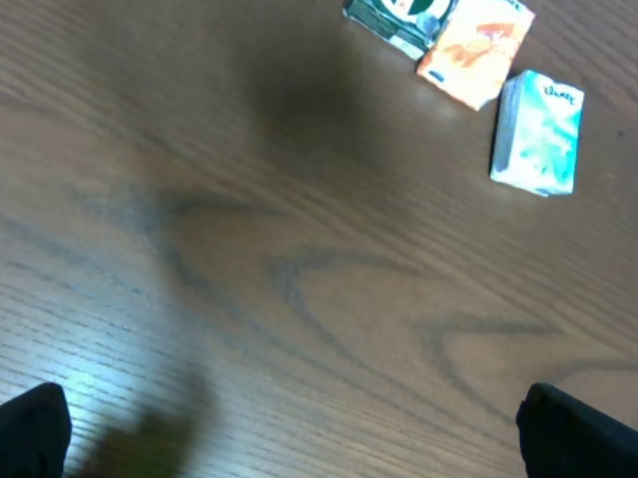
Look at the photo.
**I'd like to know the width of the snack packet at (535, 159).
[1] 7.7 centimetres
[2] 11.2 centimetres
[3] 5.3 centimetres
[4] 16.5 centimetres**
3

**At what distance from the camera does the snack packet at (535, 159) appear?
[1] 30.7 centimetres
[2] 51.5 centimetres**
1

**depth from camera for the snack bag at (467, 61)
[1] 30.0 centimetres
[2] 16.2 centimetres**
1

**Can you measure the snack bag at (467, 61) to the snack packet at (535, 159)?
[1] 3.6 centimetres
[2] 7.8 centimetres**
2

